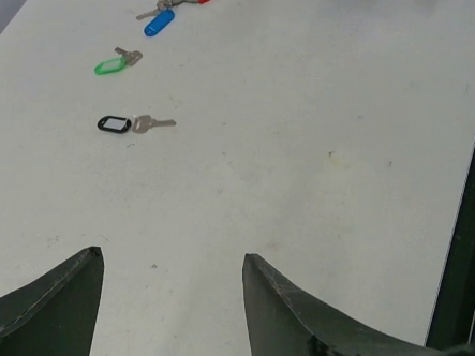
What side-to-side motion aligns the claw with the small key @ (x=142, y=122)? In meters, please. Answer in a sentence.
The arm's lateral step to align the jaws with the small key @ (x=142, y=122) is 0.048 meters left.
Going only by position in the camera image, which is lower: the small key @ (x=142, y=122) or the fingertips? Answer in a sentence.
In the camera image, the fingertips appear lower than the small key @ (x=142, y=122).
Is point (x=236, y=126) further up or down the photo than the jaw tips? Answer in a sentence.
In the photo, point (x=236, y=126) appears further up.
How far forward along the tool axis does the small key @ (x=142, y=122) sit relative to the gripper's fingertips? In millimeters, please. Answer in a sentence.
The along-axis distance from the fingertips to the small key @ (x=142, y=122) works out to 304 millimeters.
